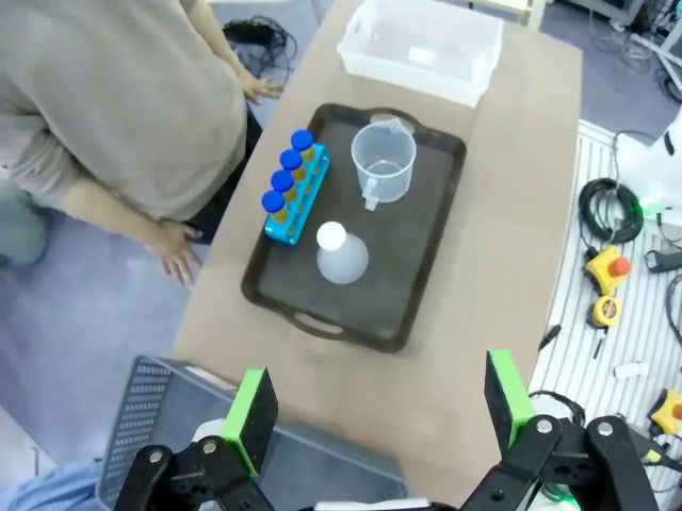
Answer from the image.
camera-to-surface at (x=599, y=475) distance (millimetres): 74
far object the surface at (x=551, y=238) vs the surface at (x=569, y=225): surface at (x=569, y=225)
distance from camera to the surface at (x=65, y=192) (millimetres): 519
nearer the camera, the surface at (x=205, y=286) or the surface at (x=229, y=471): surface at (x=229, y=471)
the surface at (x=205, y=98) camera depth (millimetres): 616
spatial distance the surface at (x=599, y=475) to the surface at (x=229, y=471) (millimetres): 95
